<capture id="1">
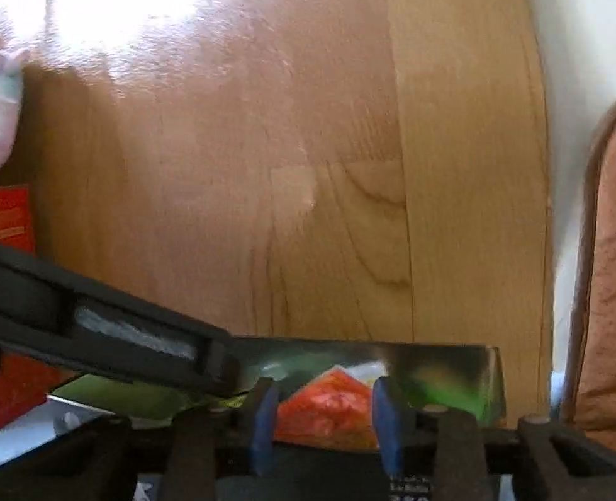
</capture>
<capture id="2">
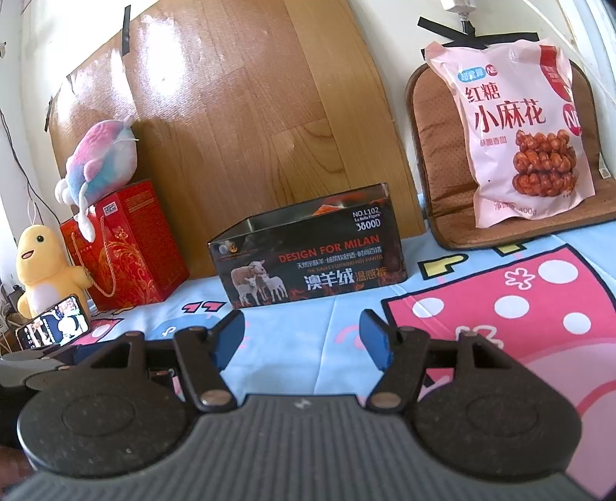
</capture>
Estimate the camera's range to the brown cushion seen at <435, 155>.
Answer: ~353 mm
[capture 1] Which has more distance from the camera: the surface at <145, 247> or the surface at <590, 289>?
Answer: The surface at <145, 247>
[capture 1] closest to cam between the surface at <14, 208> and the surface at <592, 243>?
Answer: The surface at <592, 243>
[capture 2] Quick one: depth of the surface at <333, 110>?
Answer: ~361 mm
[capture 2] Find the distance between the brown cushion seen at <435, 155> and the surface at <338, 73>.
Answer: ~175 mm
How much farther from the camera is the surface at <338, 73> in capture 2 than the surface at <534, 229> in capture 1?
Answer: 62 mm
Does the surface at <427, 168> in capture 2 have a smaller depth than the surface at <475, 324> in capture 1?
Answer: No
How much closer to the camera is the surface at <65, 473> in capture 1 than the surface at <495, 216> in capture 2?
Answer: 220 mm
